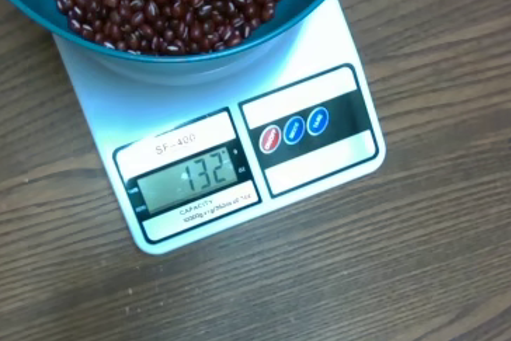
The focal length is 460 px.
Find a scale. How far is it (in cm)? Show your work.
Pixel: (225, 146)
Edges: (99, 149), (355, 50)
Span in pixels = √((355 - 99)² + (149 - 50)²) = 274 px
Actual span ≈ 15.1 cm
Distance from the camera = focal length · actual span / span in pixels = 460 · 15.1 / 274 = 25.4 cm
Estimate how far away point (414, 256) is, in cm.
27.9
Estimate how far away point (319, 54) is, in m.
0.249
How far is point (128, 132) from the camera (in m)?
0.244
